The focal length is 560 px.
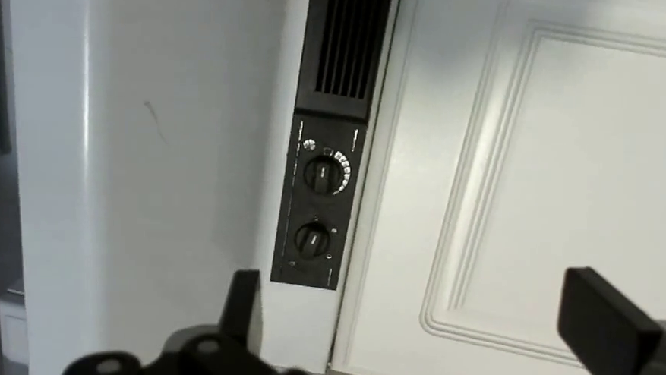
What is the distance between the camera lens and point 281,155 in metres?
0.381

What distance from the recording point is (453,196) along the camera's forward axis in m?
0.396

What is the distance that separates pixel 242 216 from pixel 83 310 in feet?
0.420

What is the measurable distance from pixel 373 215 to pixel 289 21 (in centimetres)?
14.6

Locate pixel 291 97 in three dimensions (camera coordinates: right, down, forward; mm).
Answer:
(-27, -59, 368)

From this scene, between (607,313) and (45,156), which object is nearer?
(607,313)

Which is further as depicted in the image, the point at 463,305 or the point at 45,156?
the point at 463,305

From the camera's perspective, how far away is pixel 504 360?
0.429m

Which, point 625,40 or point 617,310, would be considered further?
point 625,40

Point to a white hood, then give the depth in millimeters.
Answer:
(170, 190), 300 millimeters

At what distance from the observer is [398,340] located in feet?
1.423

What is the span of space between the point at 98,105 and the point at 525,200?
28.3cm

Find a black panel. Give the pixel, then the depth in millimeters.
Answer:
(317, 208), 394 millimeters

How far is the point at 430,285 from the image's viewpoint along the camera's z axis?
418mm

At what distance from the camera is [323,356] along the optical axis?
0.435m

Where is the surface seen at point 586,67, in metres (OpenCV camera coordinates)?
(0.159, -0.075, 0.360)

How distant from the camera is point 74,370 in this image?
104 mm

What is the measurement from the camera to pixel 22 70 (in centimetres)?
23.8

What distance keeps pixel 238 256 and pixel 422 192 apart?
0.137 m
